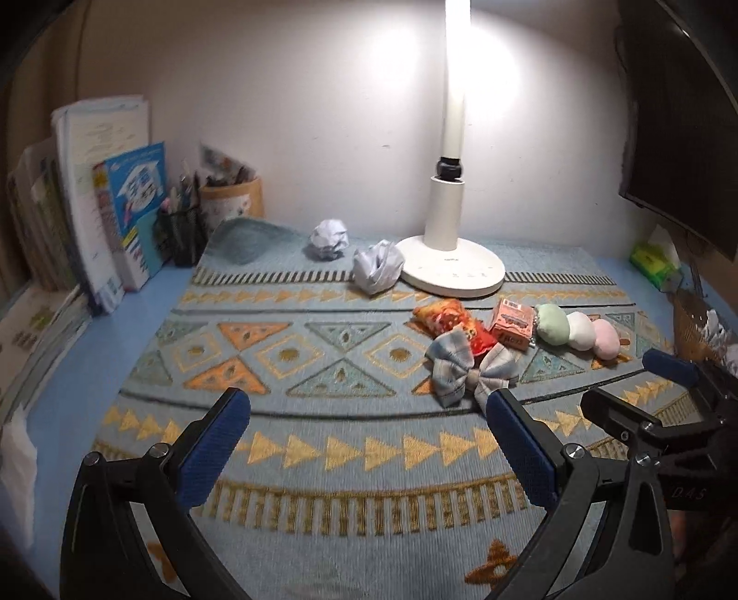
What's the distance to pixel (166, 352) from the camera position? 9.4in.
Tell me whether pixel (403, 202) is closer to the camera than pixel (546, 422). No.
Judging by depth only, is pixel (320, 400) nearer to the viewer than pixel (450, 135)? Yes.
